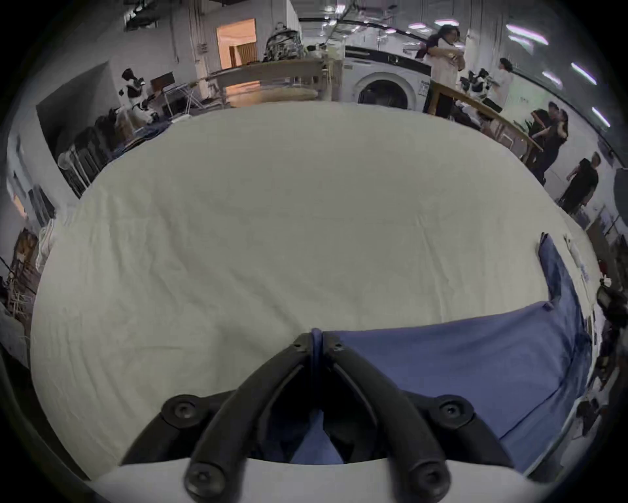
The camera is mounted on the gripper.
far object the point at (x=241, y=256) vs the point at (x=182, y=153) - The point at (x=182, y=153).
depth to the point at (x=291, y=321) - 16 cm.
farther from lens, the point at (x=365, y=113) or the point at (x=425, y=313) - The point at (x=365, y=113).
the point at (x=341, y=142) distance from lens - 34 cm.
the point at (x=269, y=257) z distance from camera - 19 cm.
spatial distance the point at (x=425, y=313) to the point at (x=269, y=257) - 17 cm.
